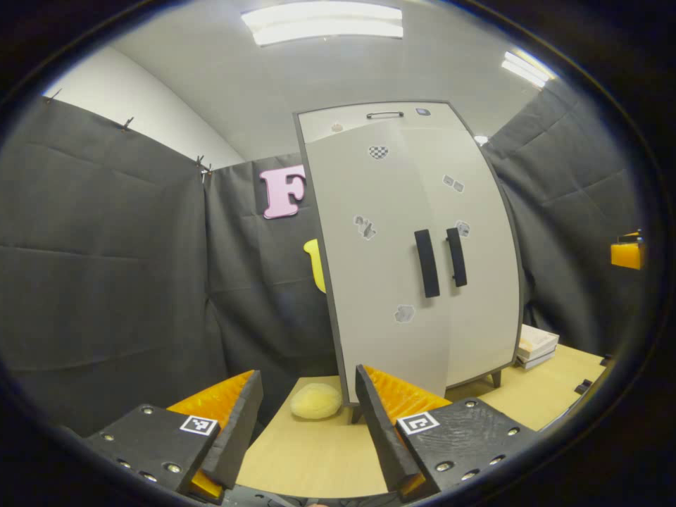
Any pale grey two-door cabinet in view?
Yes.

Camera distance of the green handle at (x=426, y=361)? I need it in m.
Not in this picture.

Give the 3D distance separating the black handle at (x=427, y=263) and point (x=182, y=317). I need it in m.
0.865 metres.

